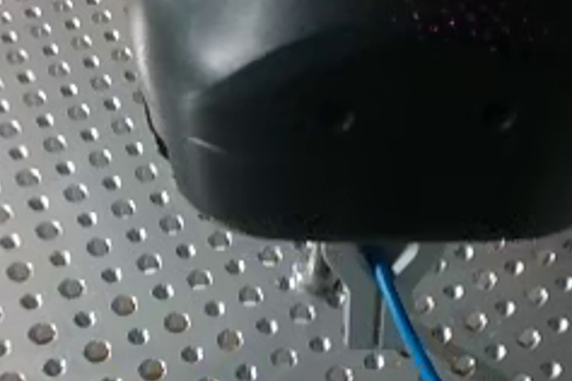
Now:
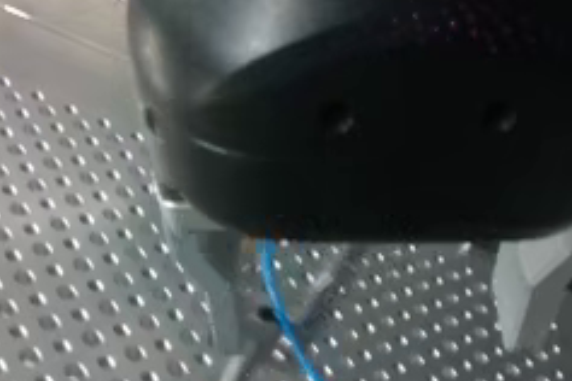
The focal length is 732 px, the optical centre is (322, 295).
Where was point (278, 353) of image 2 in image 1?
hidden
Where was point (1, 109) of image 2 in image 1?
out of view
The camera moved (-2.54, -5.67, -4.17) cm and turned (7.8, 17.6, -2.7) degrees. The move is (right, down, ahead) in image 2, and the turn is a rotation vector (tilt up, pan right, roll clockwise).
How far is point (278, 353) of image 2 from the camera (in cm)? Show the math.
In image 1: hidden, so can't triangulate
Depth by eye ≈ 36.8 cm
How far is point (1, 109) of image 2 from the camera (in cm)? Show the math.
In image 1: out of view, so can't triangulate
Depth by eye ≈ 41.1 cm
